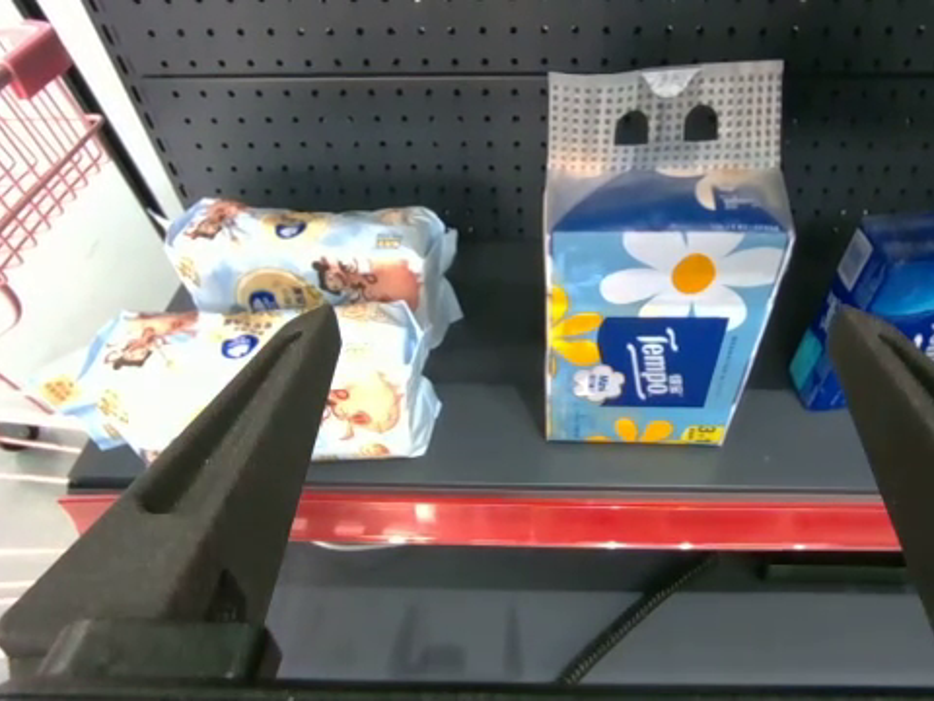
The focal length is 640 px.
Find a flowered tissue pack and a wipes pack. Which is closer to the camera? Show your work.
Flowered tissue pack: pixel (670, 221), depth ≈ 34.3 cm
Wipes pack: pixel (263, 259), depth ≈ 49.7 cm
Depths: 34.3 < 49.7
Closer to the camera: flowered tissue pack
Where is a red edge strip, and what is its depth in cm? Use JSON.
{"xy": [530, 522], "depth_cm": 46.8}
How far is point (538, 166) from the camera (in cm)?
59.2
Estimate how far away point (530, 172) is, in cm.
59.5
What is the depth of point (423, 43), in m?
0.51
